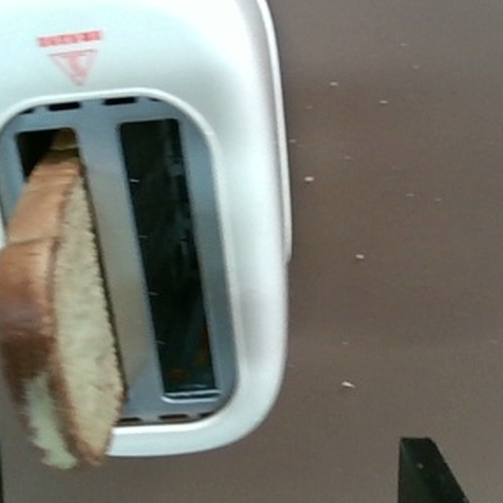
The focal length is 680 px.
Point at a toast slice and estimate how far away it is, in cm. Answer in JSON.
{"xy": [58, 351], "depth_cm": 21.7}
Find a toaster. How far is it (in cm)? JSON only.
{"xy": [131, 42], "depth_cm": 24.8}
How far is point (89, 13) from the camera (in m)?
0.244
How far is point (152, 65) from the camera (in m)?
0.250
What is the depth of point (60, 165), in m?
0.269
